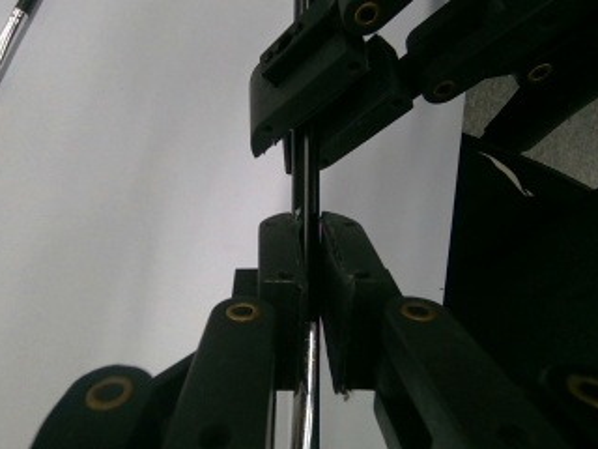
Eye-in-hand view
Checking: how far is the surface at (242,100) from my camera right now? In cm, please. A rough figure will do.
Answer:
Around 23 centimeters
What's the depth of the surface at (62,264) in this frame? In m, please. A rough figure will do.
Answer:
Around 0.19 meters
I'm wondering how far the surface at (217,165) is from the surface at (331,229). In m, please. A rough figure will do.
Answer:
Around 0.13 meters
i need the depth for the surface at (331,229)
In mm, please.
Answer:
Around 99 millimeters
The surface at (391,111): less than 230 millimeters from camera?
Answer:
Yes
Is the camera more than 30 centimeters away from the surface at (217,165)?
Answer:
No
